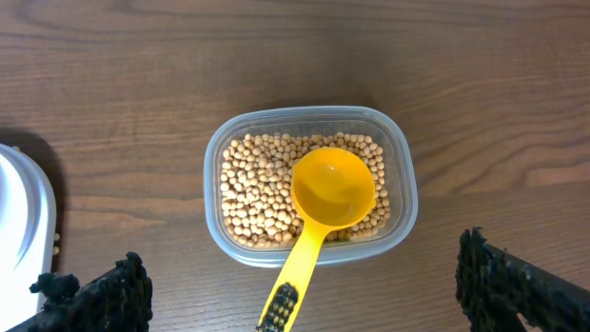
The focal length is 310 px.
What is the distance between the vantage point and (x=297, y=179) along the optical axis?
0.241 m

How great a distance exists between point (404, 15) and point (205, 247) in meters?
0.346

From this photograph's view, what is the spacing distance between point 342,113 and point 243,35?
168 mm

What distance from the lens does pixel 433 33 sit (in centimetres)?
36.7

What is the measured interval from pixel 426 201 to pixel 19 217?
368mm

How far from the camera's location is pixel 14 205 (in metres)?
0.250

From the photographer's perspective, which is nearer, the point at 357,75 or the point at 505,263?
the point at 505,263

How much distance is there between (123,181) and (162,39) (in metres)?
0.160

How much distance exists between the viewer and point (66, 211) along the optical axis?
0.939 feet

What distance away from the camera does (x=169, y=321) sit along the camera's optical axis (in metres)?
0.272

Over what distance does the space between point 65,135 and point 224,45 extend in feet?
0.612

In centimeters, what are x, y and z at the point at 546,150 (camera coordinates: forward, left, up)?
(34.2, -28.0, 1.7)

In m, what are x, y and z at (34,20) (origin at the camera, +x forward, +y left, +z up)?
(0.330, 0.283, 0.159)

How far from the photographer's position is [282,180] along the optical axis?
25.4 cm

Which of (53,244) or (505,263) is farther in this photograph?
(53,244)

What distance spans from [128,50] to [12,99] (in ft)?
0.404

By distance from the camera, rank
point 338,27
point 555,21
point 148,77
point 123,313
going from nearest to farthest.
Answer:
point 123,313 < point 148,77 < point 338,27 < point 555,21

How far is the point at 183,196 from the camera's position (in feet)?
0.979

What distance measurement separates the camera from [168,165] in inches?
11.97

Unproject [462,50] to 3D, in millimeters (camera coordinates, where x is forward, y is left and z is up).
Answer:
(365, -199, 137)

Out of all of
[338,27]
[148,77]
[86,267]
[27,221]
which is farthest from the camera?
[338,27]

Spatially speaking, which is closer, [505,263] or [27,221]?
[505,263]

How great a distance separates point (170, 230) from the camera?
290 mm
